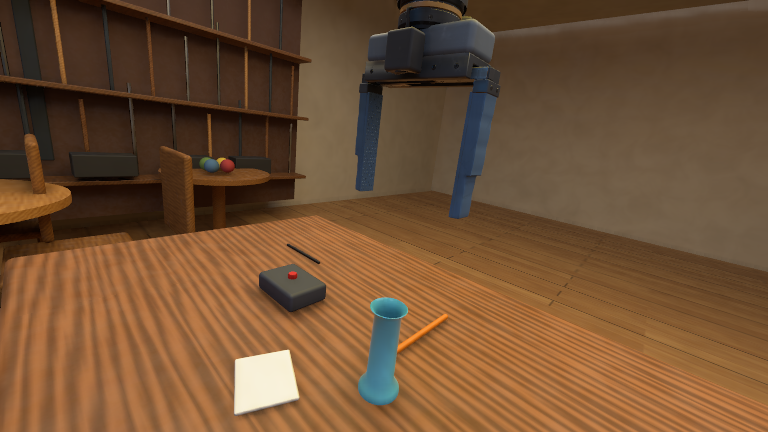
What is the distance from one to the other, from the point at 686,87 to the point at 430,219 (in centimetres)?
400.3

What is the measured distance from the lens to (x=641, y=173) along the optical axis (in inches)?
186.12

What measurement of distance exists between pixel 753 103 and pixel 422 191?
4.97m

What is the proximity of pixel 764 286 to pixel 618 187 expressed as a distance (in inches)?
79.01

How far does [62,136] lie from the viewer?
2.24m

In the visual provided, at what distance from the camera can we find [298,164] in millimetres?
4399

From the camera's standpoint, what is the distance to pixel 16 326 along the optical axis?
0.48 meters

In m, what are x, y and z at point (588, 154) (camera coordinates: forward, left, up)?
(5.150, -3.430, 1.031)

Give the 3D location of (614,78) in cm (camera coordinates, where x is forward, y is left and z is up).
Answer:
(480.8, -360.9, 215.3)

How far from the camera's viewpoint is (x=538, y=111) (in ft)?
18.29

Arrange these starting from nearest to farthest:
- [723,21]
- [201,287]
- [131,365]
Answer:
[131,365]
[201,287]
[723,21]

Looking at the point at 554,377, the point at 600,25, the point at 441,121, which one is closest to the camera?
the point at 554,377

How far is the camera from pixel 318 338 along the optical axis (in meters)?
0.54

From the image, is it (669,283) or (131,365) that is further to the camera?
(669,283)

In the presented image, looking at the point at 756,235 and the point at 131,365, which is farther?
the point at 756,235

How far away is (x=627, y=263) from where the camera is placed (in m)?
3.68

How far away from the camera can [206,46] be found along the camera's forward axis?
2.75 m

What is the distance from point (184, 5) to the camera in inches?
100.74

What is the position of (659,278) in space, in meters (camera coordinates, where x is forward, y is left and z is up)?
(3.311, -2.970, -0.674)

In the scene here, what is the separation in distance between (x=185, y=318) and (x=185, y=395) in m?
0.18

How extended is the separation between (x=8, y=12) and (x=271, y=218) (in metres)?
2.47

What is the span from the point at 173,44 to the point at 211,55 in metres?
0.29

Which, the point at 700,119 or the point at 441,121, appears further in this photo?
the point at 441,121
